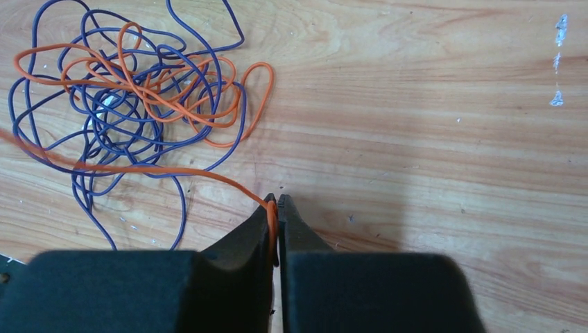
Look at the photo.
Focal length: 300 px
Looking through the camera, pixel <359, 13> is about 160 mm away.
Comparing how far pixel <336, 274> and pixel <197, 14> are from the camera, the nearer is pixel <336, 274>.
When pixel <101, 159> and pixel <499, 158> are compared by camera distance, the farther is pixel <101, 159>.
The estimated depth of pixel <29, 159> from the camera is 214 mm.
Pixel <476, 276> is at a depth of 124 mm.
